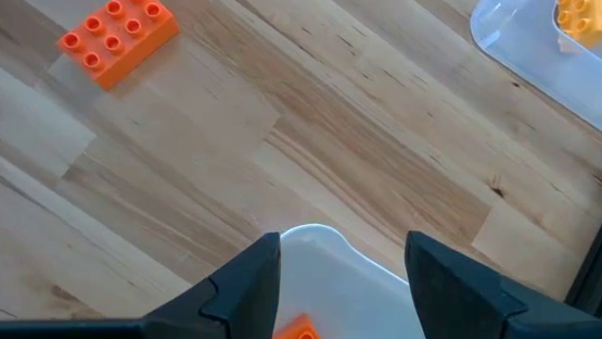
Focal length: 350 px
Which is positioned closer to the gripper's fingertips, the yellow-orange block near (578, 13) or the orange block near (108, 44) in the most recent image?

The orange block

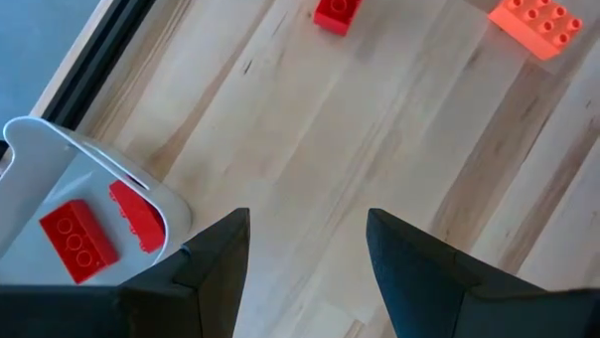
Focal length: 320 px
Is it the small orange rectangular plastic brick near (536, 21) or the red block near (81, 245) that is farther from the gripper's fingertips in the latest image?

The small orange rectangular plastic brick

